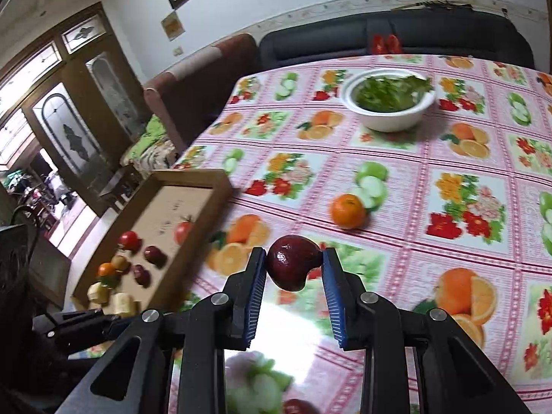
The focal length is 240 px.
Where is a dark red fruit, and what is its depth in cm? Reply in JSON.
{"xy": [293, 263], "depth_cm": 10.9}
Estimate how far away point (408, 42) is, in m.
0.960
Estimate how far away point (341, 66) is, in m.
0.443
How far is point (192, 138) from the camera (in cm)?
138.4
